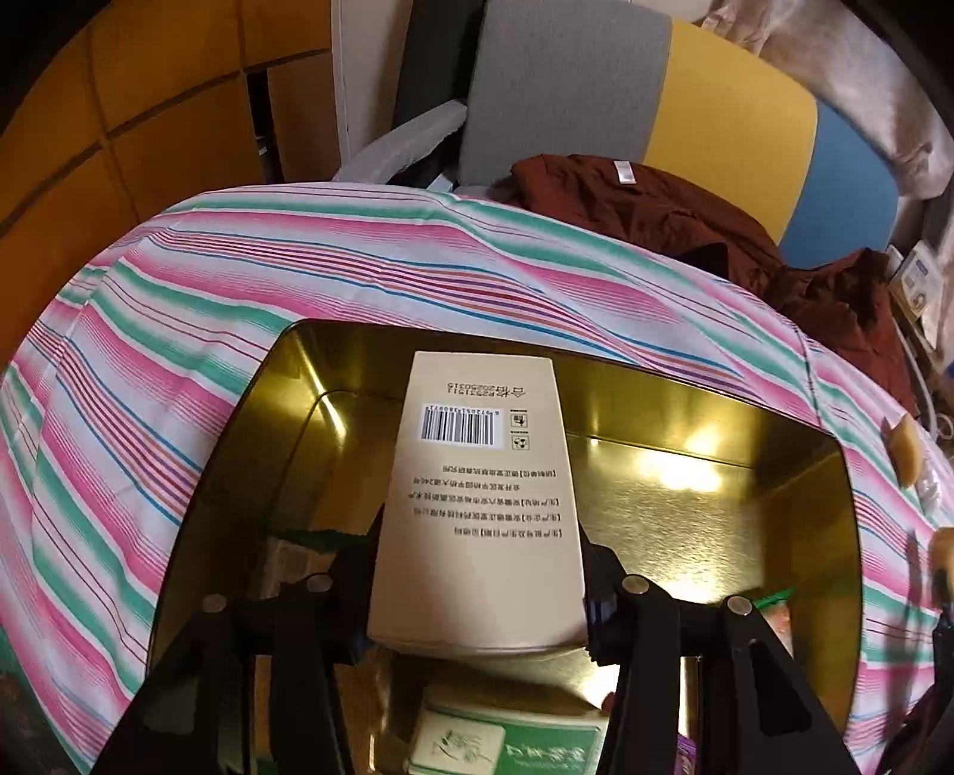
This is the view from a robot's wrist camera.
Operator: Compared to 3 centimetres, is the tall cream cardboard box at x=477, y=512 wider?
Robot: Yes
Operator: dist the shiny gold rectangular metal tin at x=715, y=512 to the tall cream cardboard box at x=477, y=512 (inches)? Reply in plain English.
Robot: The shiny gold rectangular metal tin at x=715, y=512 and the tall cream cardboard box at x=477, y=512 sit about 5.4 inches from each other.
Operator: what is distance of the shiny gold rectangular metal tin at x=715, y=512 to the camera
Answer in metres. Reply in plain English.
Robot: The estimated depth of the shiny gold rectangular metal tin at x=715, y=512 from the camera is 0.151 metres.
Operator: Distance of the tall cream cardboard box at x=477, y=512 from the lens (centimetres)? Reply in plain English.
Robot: The tall cream cardboard box at x=477, y=512 has a depth from the camera of 8.8 centimetres.
